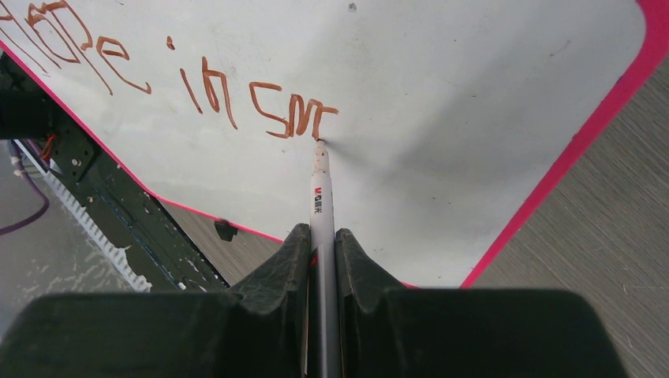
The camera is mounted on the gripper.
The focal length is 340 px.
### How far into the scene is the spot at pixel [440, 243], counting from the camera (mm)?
Depth: 222 mm.

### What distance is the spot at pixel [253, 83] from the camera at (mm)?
I'd say 166 mm.

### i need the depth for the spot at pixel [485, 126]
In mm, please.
Approximately 133 mm.

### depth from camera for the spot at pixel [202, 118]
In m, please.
It's 0.211 m away.

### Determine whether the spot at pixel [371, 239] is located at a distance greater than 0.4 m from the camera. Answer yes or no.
No.

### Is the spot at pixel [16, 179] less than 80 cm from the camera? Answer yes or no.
Yes.

